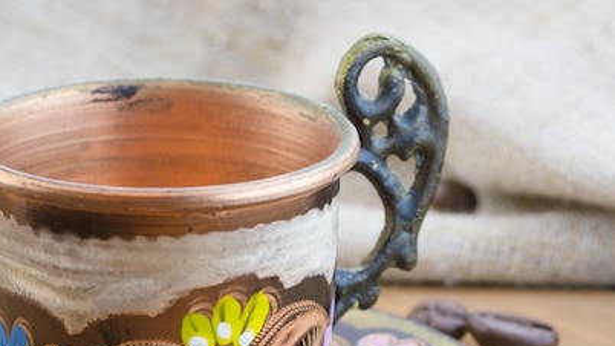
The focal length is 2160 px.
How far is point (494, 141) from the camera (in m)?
0.44
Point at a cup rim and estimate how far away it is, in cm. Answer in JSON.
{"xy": [162, 195], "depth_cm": 30.8}
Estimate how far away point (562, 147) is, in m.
0.43
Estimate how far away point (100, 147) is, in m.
0.37
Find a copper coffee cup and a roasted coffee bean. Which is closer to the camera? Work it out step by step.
Copper coffee cup: pixel (182, 251), depth ≈ 31.3 cm
Roasted coffee bean: pixel (513, 337), depth ≈ 38.8 cm
Compare the depths: 31.3 < 38.8
Closer: copper coffee cup
